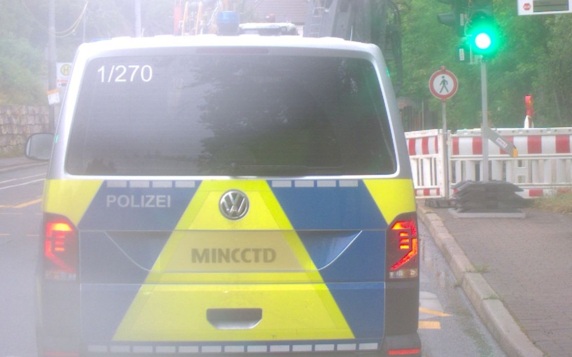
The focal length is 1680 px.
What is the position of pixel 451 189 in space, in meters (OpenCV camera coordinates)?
(2.36, 0.16, 24.15)

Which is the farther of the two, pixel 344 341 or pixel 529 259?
pixel 529 259

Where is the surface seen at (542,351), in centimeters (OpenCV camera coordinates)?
(163, 109, 1075)

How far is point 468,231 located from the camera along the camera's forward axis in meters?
19.8

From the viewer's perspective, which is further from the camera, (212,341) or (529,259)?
(529,259)

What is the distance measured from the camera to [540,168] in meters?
23.6

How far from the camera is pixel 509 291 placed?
45.1 feet

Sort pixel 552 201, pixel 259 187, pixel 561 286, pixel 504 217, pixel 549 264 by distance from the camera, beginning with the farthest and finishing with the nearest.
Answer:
pixel 552 201 → pixel 504 217 → pixel 549 264 → pixel 561 286 → pixel 259 187

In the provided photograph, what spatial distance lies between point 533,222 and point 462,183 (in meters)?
3.05

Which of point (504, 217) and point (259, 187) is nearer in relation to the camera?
point (259, 187)

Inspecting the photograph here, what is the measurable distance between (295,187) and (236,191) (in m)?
0.26

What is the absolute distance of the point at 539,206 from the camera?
933 inches

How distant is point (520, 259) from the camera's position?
16.4 meters

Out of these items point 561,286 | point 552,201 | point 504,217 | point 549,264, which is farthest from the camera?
point 552,201

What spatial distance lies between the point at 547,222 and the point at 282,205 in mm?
13825

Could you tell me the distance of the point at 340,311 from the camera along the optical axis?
7.63m

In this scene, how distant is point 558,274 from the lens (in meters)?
14.8

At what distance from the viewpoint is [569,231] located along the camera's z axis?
63.5 ft

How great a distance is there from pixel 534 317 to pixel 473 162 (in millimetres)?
11947

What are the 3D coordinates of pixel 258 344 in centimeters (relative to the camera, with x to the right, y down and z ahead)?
(-13, 74, 759)

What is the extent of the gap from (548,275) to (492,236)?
418 cm

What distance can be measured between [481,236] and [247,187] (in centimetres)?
1161

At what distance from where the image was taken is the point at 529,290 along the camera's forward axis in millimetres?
13661
